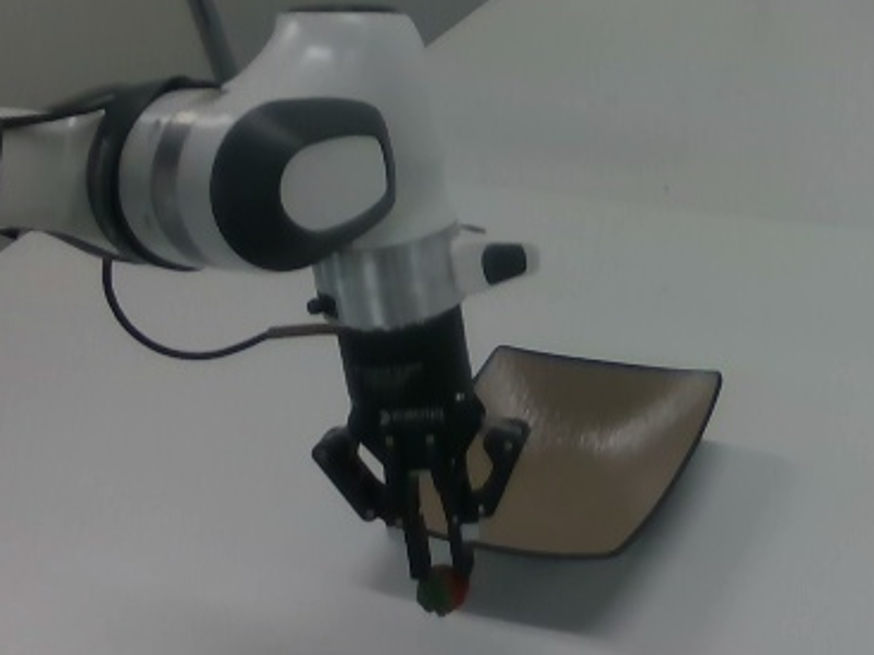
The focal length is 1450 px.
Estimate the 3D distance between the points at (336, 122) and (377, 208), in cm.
5.4
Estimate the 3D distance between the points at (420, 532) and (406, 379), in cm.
12.4
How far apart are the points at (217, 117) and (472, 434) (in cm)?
25.4
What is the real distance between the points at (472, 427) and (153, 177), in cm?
24.4
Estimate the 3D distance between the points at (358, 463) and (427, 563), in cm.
7.8
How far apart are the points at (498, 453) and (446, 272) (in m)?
0.12
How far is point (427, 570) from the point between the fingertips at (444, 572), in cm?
1.1
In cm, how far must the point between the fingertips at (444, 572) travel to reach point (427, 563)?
1.2
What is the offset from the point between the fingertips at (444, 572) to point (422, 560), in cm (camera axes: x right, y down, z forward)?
-1.2, -0.9, -0.9
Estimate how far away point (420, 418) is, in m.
0.86
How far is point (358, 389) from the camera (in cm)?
84.1
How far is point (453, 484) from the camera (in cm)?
87.1
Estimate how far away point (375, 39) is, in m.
0.77
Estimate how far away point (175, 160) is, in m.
0.72
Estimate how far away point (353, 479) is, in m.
0.89
